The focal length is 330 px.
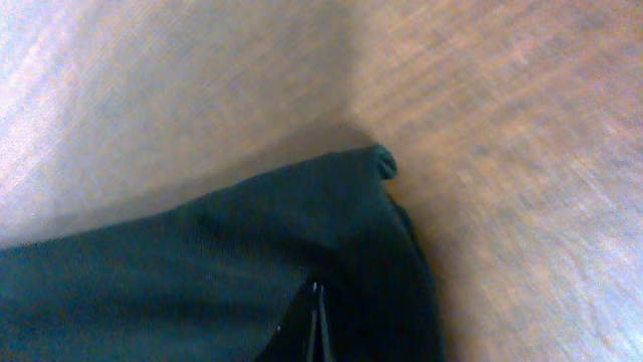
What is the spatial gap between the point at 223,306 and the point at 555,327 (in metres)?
0.102

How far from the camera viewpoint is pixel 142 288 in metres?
0.138

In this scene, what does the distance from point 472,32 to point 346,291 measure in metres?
0.083

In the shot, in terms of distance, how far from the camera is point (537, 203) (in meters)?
0.080

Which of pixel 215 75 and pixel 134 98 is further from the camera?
pixel 134 98

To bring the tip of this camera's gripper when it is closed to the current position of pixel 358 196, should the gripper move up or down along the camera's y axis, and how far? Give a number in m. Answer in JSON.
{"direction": "up", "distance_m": 0.030}

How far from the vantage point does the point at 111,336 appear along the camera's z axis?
0.146 meters

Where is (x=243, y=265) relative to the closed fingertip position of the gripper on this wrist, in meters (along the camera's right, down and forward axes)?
(-0.026, -0.004, 0.020)

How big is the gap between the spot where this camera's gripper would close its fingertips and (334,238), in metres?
0.019

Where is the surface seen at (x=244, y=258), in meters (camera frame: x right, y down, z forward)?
(-0.026, 0.028, 0.115)

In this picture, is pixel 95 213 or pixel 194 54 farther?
pixel 95 213

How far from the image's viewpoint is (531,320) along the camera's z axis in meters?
0.080

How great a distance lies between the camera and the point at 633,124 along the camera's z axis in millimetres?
73

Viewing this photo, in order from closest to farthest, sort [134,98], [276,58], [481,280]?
[481,280], [276,58], [134,98]

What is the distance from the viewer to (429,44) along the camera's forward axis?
0.093 meters

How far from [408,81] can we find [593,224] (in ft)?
0.190

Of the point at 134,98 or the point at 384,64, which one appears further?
the point at 134,98

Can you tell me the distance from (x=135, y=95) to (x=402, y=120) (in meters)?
0.123

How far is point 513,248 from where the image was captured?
82mm

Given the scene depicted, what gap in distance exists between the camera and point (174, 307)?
0.428 ft

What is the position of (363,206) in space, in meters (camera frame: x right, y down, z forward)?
(0.013, 0.008, 0.097)

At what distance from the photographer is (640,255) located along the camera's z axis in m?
0.072

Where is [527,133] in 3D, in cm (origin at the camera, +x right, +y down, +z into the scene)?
(5.3, -1.2, 8.2)

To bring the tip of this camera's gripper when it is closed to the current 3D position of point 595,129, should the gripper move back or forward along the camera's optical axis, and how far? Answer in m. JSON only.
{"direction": "back", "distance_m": 0.019}

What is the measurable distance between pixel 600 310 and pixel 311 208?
7.6 cm

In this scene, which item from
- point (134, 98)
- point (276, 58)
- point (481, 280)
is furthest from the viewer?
point (134, 98)

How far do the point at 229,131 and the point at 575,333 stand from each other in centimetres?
11.9
